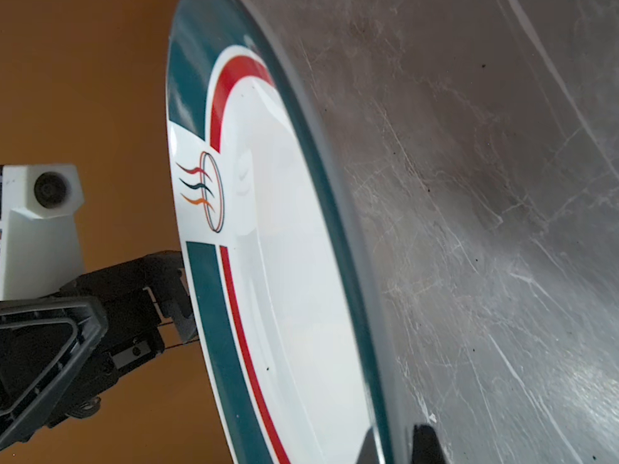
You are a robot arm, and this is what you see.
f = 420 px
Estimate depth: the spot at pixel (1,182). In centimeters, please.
29.4 cm.
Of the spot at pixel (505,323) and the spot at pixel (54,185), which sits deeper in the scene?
The spot at pixel (54,185).
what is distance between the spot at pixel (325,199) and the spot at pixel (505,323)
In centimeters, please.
19.2 cm.
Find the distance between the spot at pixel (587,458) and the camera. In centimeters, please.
18.9 cm.
